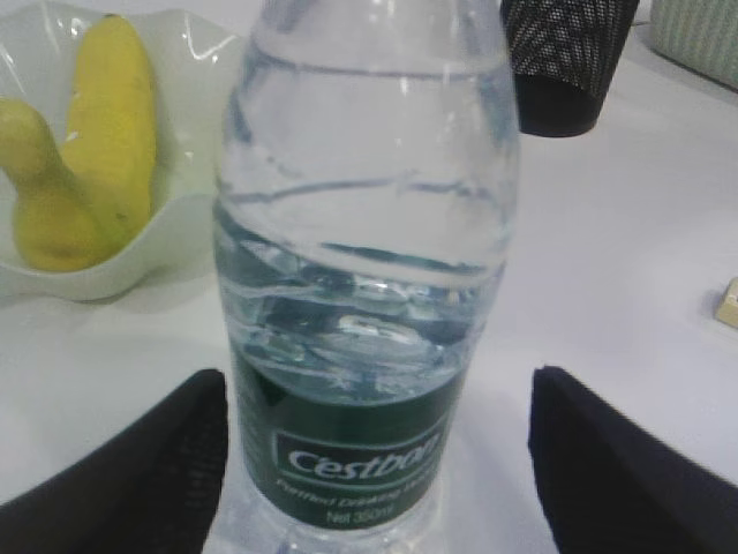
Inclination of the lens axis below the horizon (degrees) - 43 deg
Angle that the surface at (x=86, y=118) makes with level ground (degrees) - 20 deg
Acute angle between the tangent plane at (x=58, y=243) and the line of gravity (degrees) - 3 deg
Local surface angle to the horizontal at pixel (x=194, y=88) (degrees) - 56 deg
